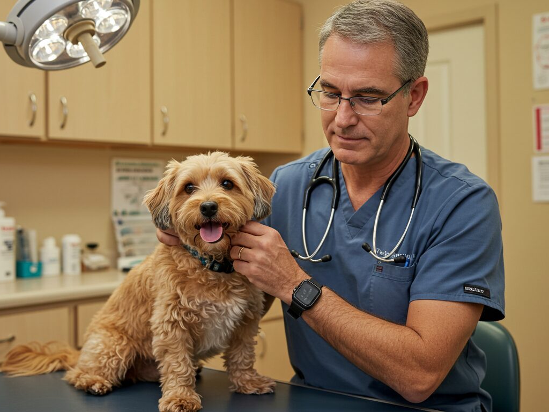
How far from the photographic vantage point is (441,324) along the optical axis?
1243 millimetres

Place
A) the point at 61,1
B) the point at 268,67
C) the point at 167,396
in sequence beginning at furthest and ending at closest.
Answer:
the point at 268,67, the point at 167,396, the point at 61,1

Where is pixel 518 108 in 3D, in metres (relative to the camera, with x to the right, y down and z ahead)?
(1.18, -0.47, 2.93)

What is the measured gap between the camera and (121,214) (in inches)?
131

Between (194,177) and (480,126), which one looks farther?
(480,126)

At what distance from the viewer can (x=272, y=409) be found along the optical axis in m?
1.18

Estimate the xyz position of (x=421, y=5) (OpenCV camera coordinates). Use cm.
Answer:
(79, -109, 328)

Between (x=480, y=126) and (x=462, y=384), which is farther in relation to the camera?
(x=480, y=126)

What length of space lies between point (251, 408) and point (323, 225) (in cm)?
54

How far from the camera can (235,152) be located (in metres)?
3.50

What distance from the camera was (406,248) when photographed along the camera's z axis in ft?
4.60

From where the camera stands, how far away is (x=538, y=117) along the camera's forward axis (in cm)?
286

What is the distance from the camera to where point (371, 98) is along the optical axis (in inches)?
54.7

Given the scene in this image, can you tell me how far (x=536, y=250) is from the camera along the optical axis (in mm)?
2879

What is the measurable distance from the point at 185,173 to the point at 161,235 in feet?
0.51

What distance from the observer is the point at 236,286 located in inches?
50.1

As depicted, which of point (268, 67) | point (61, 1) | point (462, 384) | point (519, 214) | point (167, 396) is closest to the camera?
point (61, 1)

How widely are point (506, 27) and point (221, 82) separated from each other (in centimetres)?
147

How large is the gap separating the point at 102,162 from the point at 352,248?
2.14m

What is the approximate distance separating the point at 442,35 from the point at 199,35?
1299 millimetres

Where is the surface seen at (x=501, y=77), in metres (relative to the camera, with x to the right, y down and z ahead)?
(1.11, -0.63, 2.99)

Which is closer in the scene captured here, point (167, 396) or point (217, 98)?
point (167, 396)

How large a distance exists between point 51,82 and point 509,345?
208cm
